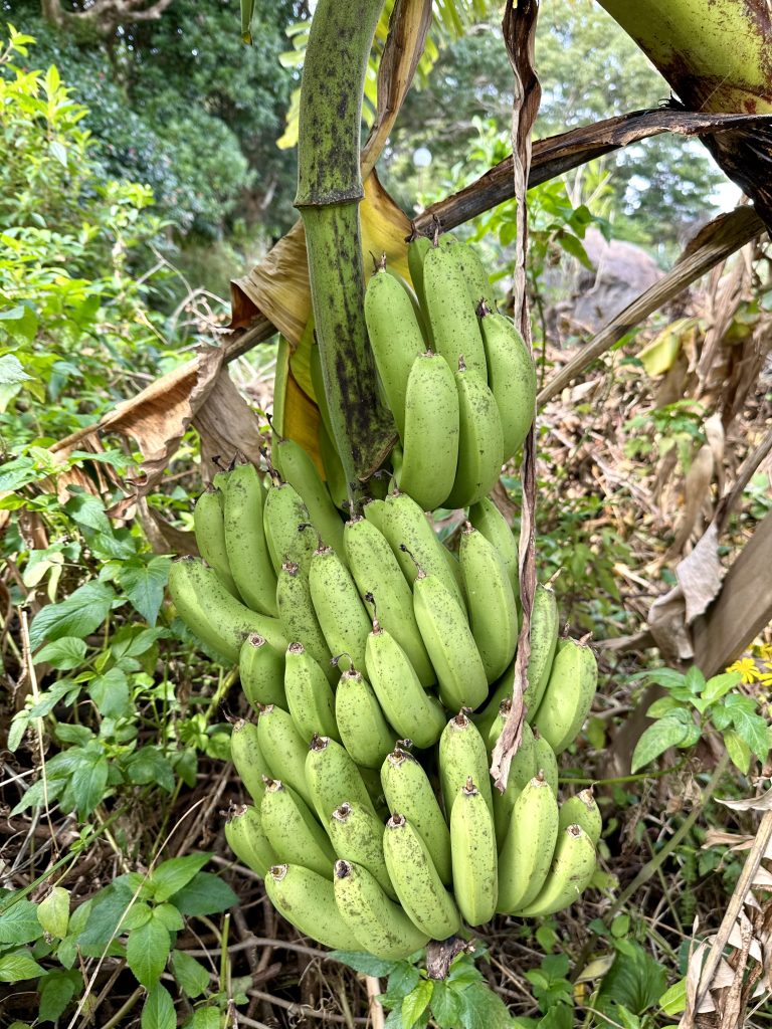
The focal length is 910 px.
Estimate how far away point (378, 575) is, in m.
0.653
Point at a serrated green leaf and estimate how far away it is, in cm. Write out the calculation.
Pixel: (148, 952)
Opposite edges: (145, 988), (152, 917)
Size in the image = sqrt((152 - 145)**2 + (988 - 917)**2) = 71 px
True size ~ 5.3 cm
Distance = focal length * true size / size in the image = 910 * 5.3 / 71 = 67.9 cm
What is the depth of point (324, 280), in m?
0.678
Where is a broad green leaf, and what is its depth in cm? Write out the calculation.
Pixel: (73, 613)
Opposite edges: (30, 638), (114, 592)
Size in the image = sqrt((114 - 30)**2 + (638 - 592)**2) = 96 px
True size ~ 8.2 cm
Distance = focal length * true size / size in the image = 910 * 8.2 / 96 = 77.7 cm
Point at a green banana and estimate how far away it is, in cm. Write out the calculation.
Pixel: (391, 337)
Opposite edges: (383, 262), (401, 437)
Size in the image = sqrt((401 - 383)**2 + (437 - 262)**2) = 176 px
True size ~ 12.8 cm
Distance = focal length * true size / size in the image = 910 * 12.8 / 176 = 66.2 cm
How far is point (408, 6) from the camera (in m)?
0.745
